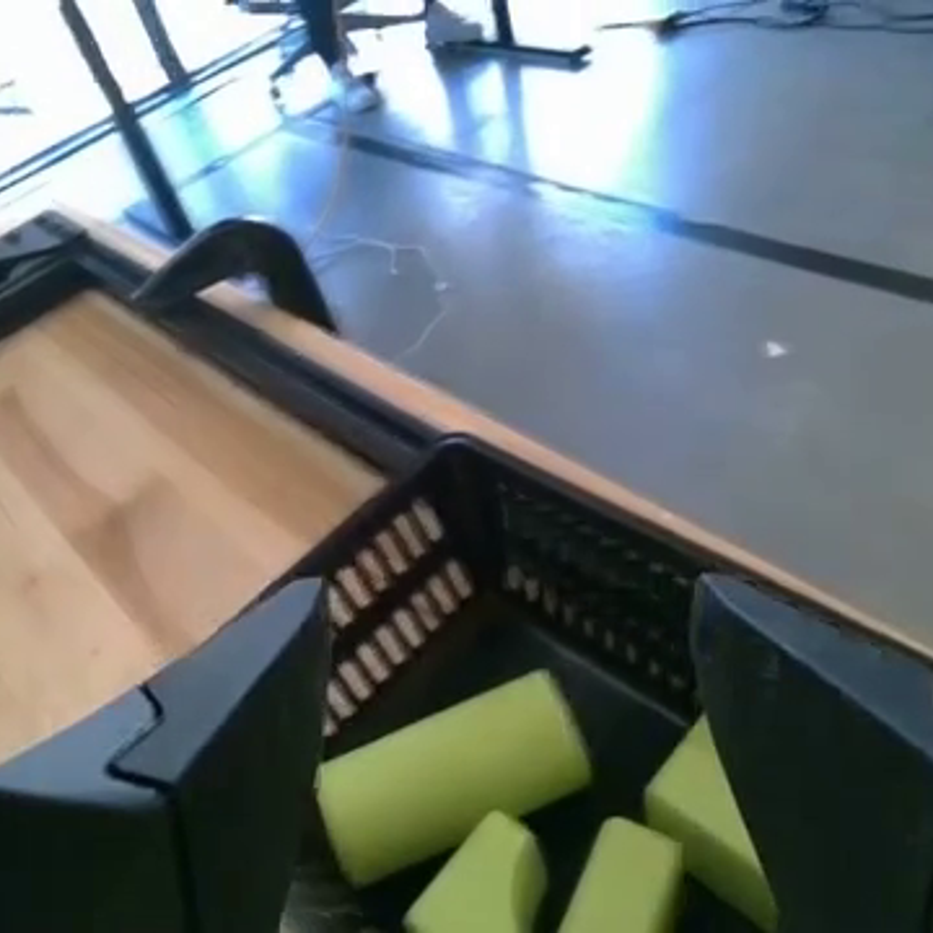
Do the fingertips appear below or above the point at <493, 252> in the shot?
The fingertips appear below the point at <493, 252> in the shot.
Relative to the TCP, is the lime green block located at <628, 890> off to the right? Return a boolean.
True
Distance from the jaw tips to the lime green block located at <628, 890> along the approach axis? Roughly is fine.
Close to 1 inch.
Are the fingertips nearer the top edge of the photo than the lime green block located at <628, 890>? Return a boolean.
True.
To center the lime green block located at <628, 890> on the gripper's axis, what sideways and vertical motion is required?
Go 1.0 inches right and 3.0 inches down.
